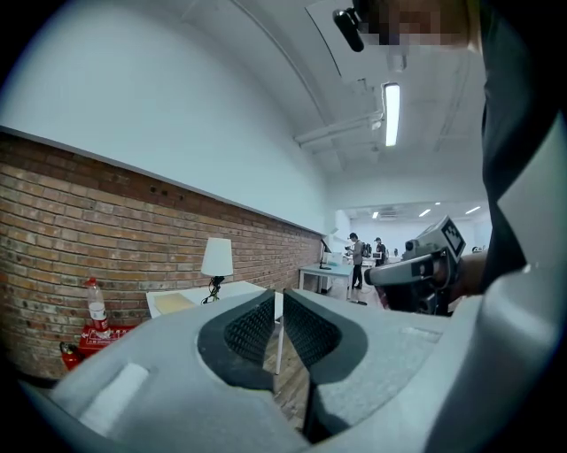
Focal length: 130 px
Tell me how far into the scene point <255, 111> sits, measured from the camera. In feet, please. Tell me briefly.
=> Around 3.9 feet.
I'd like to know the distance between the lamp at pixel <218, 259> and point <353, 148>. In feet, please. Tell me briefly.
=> About 10.0 feet, straight-line.
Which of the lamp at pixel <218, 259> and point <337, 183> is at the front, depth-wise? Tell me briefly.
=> Closer: the lamp at pixel <218, 259>
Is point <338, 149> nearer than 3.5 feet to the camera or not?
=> nope
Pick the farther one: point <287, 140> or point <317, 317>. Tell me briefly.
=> It would be point <287, 140>.
